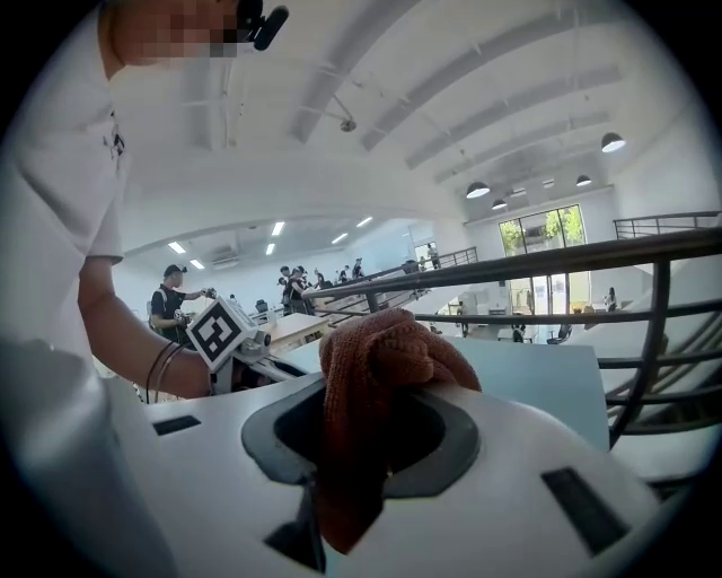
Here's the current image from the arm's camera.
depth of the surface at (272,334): 1.46 m.
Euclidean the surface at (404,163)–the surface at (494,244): 5.13 m.
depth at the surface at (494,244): 6.03 m.
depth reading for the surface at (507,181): 4.30 m.
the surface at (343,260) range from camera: 6.69 m.
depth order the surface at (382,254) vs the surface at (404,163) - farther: The surface at (382,254).
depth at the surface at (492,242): 6.07 m.
